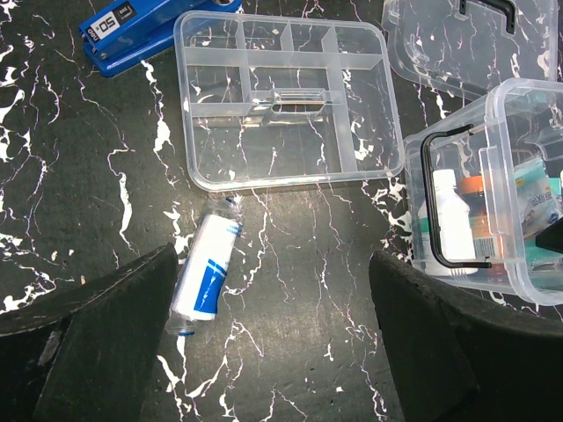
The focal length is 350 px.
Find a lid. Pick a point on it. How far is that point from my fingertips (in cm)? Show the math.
Where the fingertips would meet: pixel (271, 257), depth ≈ 14.9 cm
Lid: pixel (288, 98), depth ≈ 31.1 cm
Forward = object depth − fingertip depth = 31.1 − 14.9 = 16.2 cm
Right of the fingertips ≈ 1.3 cm
Down from the fingertips ≈ -12.2 cm
Straight-line distance = √(forward² + right² + down²) = √(16.2² + 1.3² + (-12.2)²) = 20.3 cm
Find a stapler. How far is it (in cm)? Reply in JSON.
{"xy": [129, 31], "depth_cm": 26.3}
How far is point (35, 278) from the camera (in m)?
0.257
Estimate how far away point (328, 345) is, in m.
0.315
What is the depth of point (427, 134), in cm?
29.8
